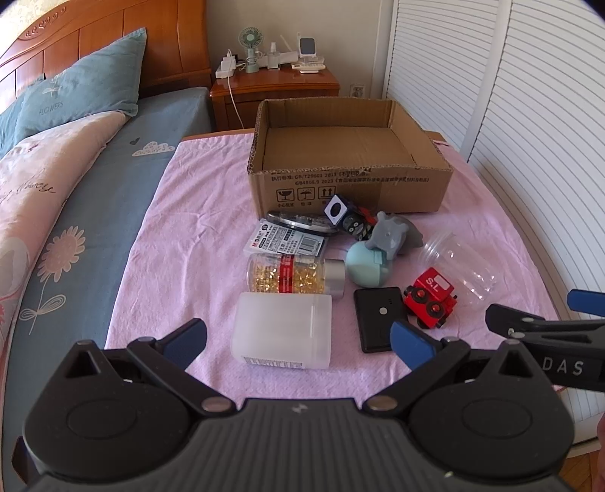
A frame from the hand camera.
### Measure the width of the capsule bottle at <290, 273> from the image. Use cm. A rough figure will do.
4

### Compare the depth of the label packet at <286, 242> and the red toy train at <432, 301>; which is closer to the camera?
red toy train

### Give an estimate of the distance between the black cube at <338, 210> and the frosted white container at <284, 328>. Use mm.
160

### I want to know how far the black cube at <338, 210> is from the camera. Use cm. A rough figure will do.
32

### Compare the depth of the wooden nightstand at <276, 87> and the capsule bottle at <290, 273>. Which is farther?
wooden nightstand

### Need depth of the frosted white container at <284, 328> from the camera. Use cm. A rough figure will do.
23

